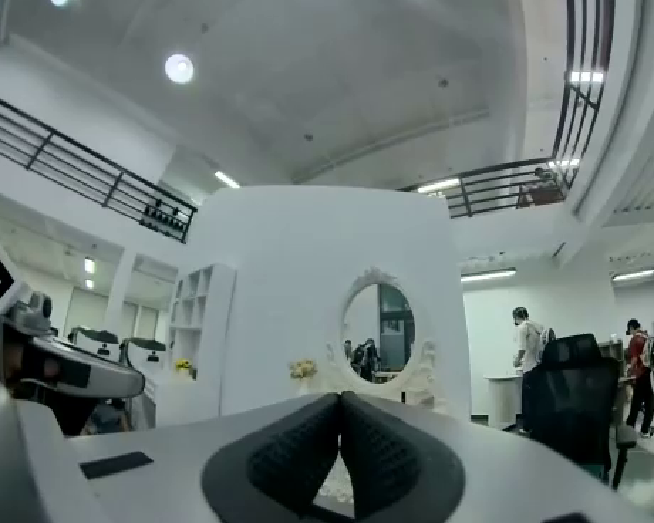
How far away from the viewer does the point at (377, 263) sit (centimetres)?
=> 133.2 centimetres.
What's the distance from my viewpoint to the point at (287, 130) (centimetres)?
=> 463.1 centimetres.
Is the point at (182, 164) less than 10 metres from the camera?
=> Yes.
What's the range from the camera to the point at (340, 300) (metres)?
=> 1.374 metres.
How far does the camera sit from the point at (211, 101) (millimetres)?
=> 3695 millimetres.
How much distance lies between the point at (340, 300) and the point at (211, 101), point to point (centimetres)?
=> 492.0 centimetres.
